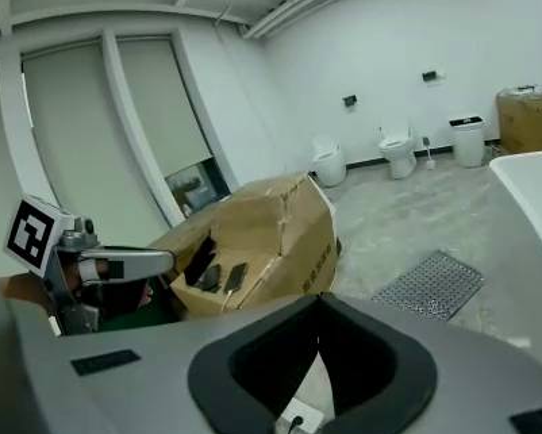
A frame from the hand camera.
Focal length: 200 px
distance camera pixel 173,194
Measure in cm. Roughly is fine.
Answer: 208 cm.
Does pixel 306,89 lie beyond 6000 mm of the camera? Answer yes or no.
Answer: No.
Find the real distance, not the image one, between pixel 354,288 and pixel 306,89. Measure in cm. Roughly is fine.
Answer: 272 cm.
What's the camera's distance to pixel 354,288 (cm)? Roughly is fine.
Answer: 105 cm.
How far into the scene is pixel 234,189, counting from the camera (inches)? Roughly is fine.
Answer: 99 in.
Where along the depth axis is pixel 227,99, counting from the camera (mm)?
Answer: 2246 mm.
